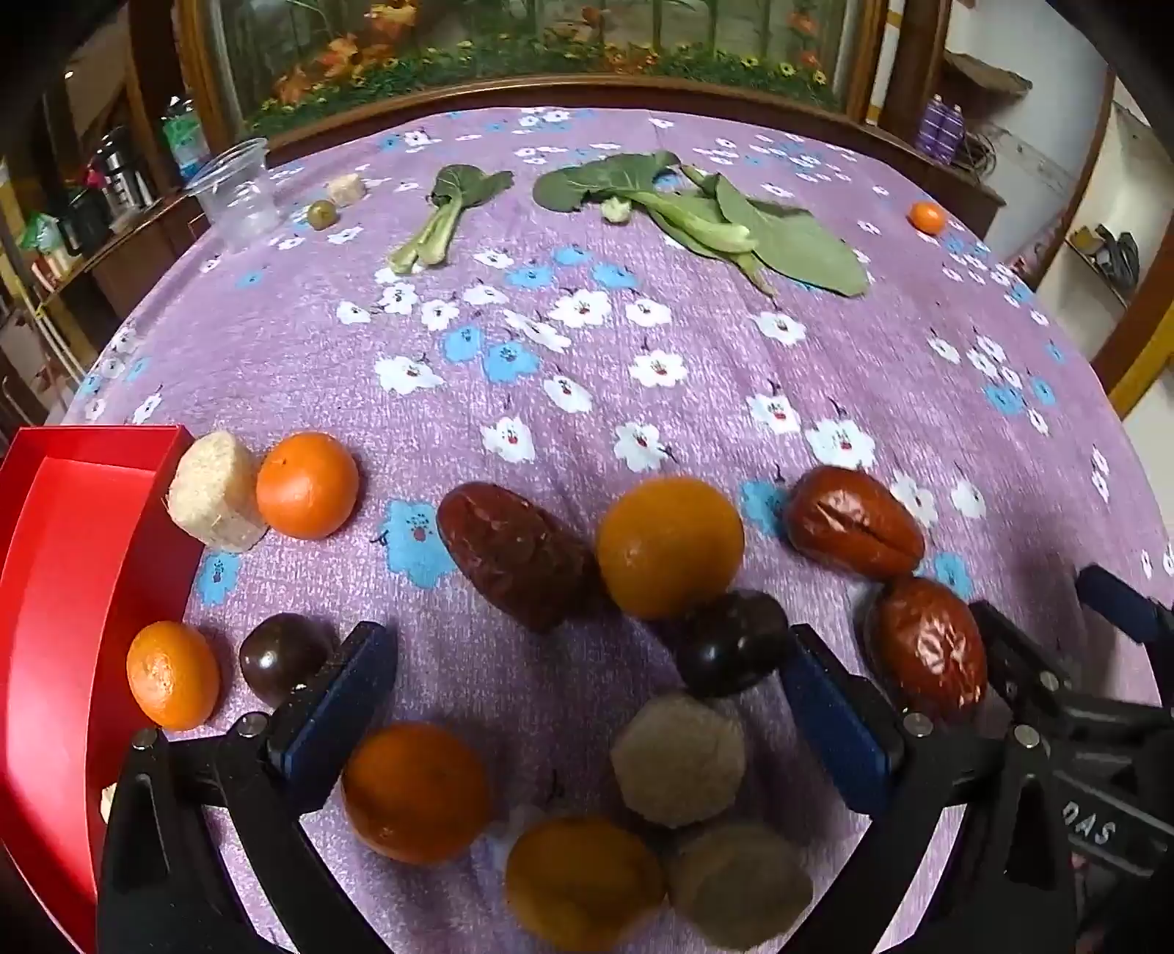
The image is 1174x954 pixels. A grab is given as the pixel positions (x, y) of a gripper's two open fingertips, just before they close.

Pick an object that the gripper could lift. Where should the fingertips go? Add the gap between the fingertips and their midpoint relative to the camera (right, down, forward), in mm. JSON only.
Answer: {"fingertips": [[292, 573], [338, 435]], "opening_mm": 51, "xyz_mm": [-86, 2, 125]}

